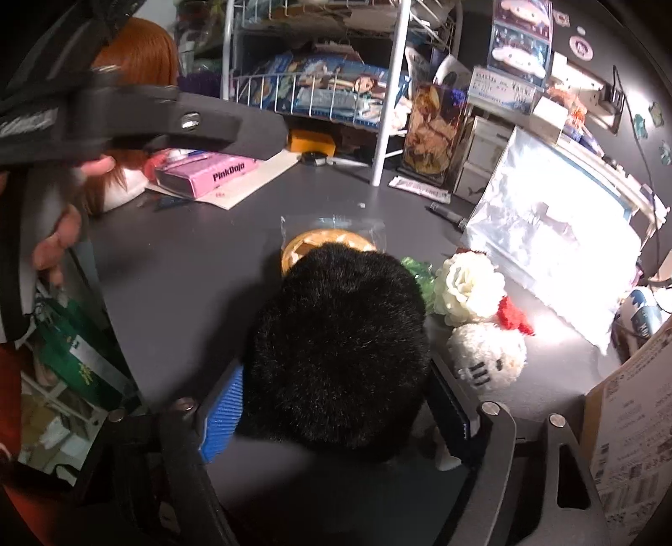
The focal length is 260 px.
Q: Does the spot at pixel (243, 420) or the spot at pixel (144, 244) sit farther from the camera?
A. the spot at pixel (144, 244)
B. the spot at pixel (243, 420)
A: A.
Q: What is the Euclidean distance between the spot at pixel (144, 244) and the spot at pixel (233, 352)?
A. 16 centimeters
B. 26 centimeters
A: A.
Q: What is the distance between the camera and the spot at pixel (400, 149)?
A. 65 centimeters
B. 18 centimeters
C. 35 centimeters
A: C.
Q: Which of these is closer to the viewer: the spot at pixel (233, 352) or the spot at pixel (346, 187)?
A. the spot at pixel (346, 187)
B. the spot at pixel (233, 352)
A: B.
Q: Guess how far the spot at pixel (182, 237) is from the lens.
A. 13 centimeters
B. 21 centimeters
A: B.
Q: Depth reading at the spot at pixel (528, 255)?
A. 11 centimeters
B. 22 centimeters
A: B.
